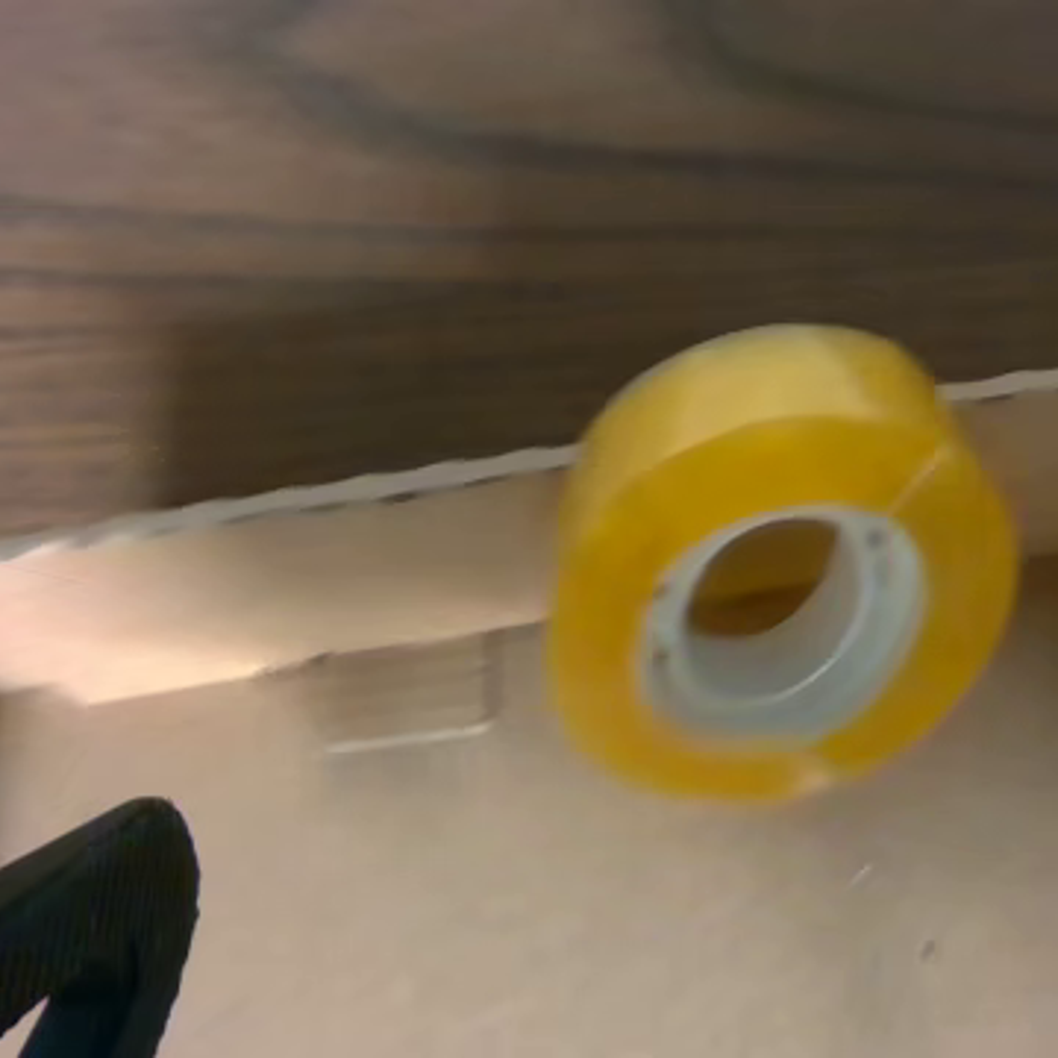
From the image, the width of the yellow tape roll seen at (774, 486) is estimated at 5 centimetres.
